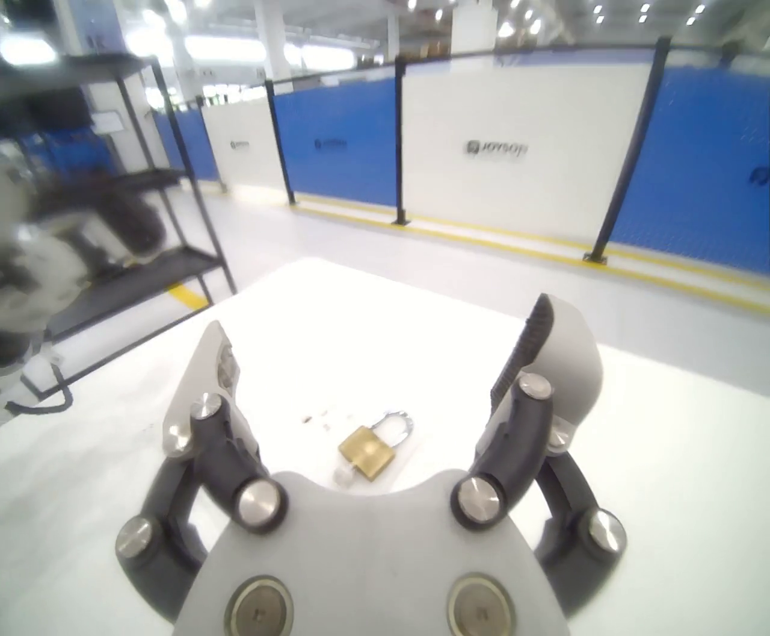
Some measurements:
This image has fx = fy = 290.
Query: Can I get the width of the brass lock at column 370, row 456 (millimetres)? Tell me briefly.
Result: I'd put it at 40 millimeters.
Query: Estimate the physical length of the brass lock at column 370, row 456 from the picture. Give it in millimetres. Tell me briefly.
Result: Around 78 millimeters long.
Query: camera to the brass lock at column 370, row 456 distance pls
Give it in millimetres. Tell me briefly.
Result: It's about 271 millimeters away.
